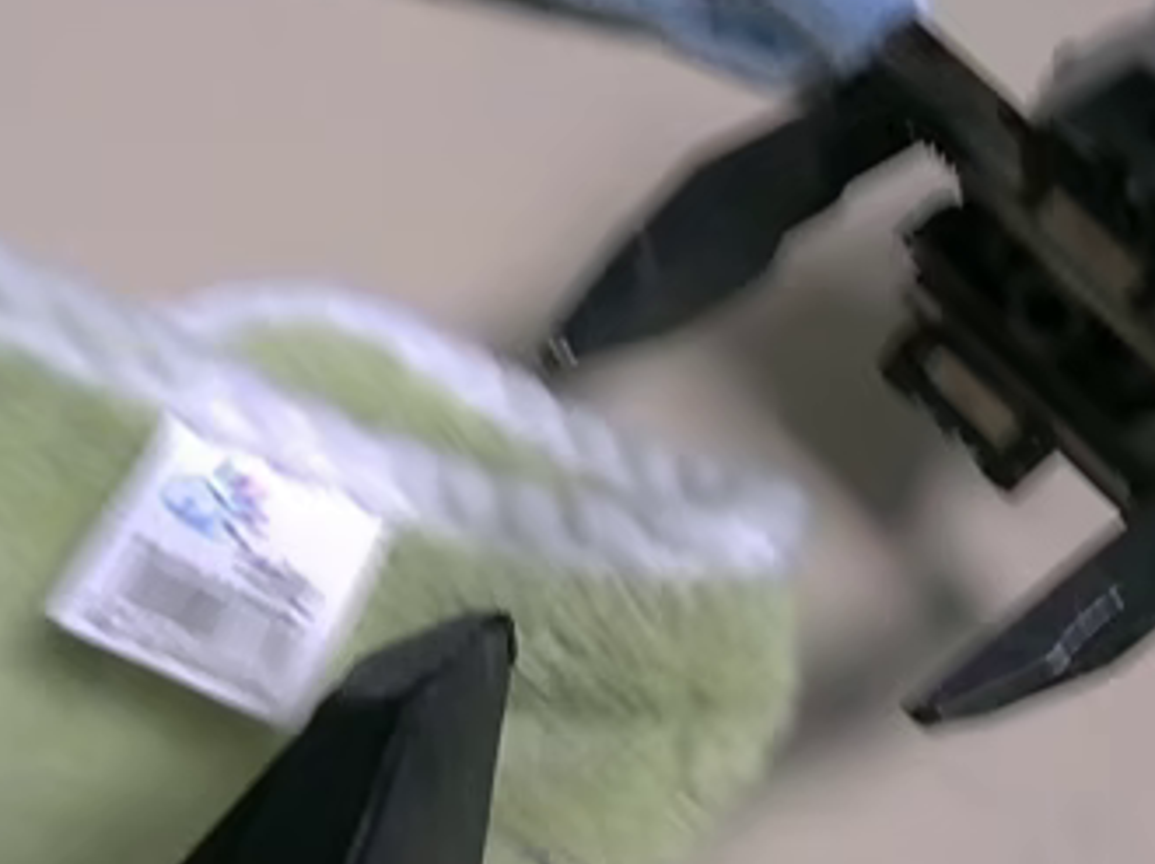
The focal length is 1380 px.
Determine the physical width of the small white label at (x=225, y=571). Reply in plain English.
Approximately 2.7cm.
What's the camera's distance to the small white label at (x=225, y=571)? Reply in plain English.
Estimated at 14.6cm.
